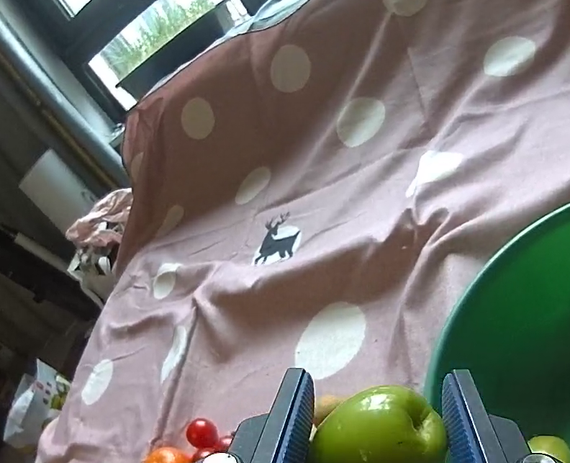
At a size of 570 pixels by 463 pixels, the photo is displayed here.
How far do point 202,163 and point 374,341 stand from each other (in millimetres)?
514

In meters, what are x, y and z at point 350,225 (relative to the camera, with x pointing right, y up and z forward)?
(0.066, 0.006, 0.447)

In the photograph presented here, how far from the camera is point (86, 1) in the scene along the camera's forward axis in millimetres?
1258

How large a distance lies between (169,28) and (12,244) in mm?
883

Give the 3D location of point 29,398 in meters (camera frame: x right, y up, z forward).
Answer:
(-0.704, -0.411, 0.984)

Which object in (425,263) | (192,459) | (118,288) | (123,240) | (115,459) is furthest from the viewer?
(123,240)

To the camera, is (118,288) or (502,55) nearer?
(502,55)

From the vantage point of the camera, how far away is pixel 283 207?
56.8cm

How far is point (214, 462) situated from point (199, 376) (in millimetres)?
360

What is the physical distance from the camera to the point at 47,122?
124.4cm

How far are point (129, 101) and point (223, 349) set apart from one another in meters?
1.349

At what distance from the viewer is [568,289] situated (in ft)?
0.704

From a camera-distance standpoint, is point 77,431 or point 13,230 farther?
point 13,230

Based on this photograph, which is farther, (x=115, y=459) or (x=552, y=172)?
(x=115, y=459)

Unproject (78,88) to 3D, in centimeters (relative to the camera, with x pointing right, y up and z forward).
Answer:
(-75.0, 50.4, 140.4)

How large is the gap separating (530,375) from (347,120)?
419 millimetres

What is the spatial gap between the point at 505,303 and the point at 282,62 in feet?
1.752

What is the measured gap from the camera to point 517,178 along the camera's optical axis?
34.5cm

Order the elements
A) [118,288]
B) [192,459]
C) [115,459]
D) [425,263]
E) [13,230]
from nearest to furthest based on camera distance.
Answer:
[425,263] → [192,459] → [115,459] → [118,288] → [13,230]

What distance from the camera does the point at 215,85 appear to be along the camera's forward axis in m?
0.704

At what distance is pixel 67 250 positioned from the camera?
1.453 meters

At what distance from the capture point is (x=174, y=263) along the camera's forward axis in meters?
0.639

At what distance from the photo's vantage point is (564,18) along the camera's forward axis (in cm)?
40.3
